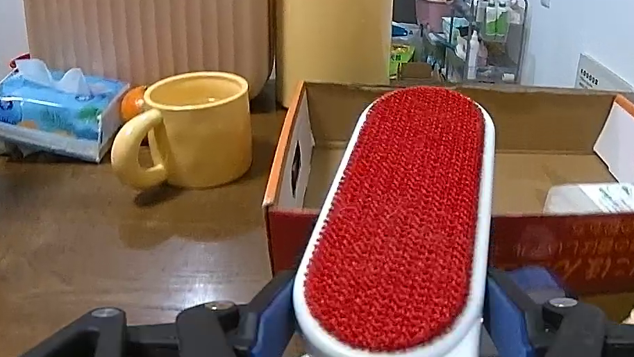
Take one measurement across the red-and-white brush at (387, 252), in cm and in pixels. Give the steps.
Actual size ≈ 5.0 cm
Opposite edges: (308, 245), (486, 262)
Apparent size = √((486 - 308)² + (262 - 245)²) = 179 px
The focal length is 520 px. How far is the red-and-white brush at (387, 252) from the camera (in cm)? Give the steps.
Depth = focal length × actual size / apparent size = 520 × 5.0 / 179 = 14.5 cm
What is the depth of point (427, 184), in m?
0.164
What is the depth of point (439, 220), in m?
0.150
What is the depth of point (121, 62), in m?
0.531
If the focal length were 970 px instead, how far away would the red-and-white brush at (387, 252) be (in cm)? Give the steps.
Depth = focal length × actual size / apparent size = 970 × 5.0 / 179 = 27.1 cm
